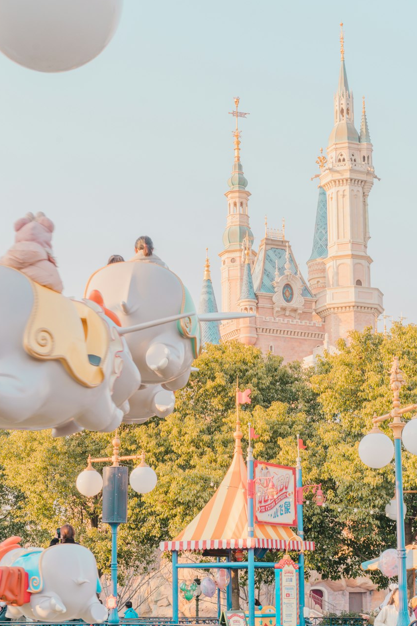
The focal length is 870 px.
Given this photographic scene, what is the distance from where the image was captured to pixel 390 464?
2354 centimetres

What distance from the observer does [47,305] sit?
3593mm

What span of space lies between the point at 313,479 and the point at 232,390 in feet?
18.6

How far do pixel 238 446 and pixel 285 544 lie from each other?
2.87m

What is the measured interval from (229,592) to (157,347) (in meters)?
17.6

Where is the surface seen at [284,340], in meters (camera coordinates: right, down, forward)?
(6.31, 2.31, 72.18)

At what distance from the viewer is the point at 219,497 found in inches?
754

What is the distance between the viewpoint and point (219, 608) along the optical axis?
21.2 meters

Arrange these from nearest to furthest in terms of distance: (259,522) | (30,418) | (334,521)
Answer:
(30,418) < (259,522) < (334,521)

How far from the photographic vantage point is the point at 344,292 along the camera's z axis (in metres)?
72.2

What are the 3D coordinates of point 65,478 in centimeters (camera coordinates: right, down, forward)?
(-471, 547, 2869)

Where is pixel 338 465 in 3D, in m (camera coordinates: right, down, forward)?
(3.64, 4.25, 24.25)

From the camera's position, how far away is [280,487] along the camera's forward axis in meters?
18.5

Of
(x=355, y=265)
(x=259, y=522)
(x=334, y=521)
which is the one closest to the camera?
(x=259, y=522)

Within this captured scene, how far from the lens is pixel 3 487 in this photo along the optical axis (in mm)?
33744

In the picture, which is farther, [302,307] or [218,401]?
[302,307]

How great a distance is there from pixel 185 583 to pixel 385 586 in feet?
31.2

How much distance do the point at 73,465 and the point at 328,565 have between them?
29.5 feet

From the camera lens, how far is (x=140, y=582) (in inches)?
1375

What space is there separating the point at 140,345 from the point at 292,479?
14989mm

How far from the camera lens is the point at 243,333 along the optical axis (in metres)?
70.2

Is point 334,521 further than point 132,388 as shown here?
Yes

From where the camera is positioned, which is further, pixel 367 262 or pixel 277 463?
pixel 367 262
